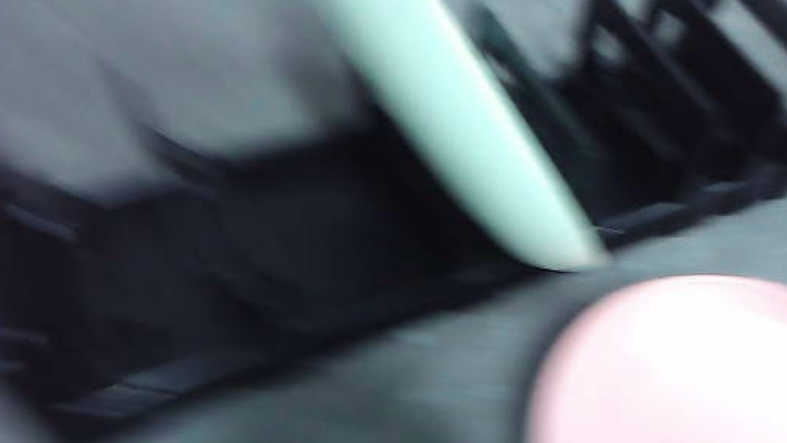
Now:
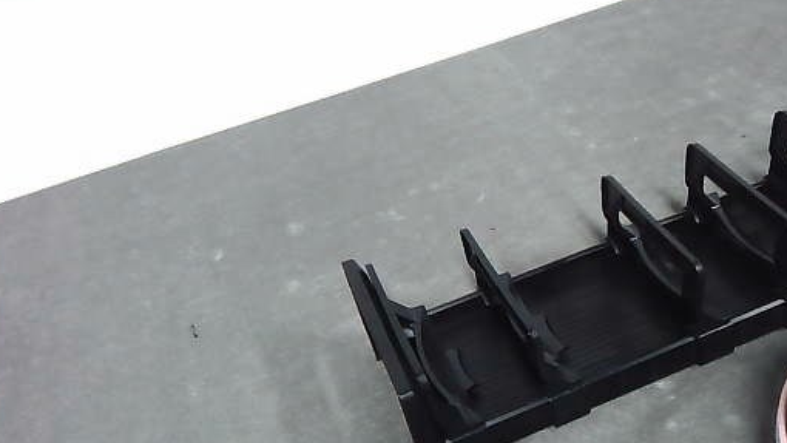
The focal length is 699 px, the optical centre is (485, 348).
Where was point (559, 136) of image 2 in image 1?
out of view
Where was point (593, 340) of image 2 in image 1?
[320, 264]
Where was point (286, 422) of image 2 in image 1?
out of view
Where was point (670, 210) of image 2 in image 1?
hidden
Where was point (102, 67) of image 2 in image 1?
out of view
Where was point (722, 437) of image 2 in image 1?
[467, 413]
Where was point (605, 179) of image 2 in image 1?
hidden
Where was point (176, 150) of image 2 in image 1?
out of view
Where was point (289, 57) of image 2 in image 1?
out of view
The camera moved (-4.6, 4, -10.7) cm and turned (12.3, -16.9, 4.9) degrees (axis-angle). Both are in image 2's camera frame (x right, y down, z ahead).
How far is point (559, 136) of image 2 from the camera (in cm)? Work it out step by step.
Match in image 1: out of view, so can't triangulate
Depth: about 61.5 cm
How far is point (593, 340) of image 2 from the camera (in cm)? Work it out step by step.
Match in image 1: (320, 264)
Lens distortion: small
Without the rotation = (320, 264) rotated by (-12.3, 16.9, -4.9) degrees = (530, 421)
Parallax in y = 421 - 340 = 81 px
Pixels from centre = 421 - 348 = 73 px
Depth = (focal length * move down - pixels from centre * move ahead) / parallax = (699 * 4 - 73 * (-10.7)) / 81 = (2796 - (-781.1)) / 81 = 3577.1 / 81 = 44.2 cm
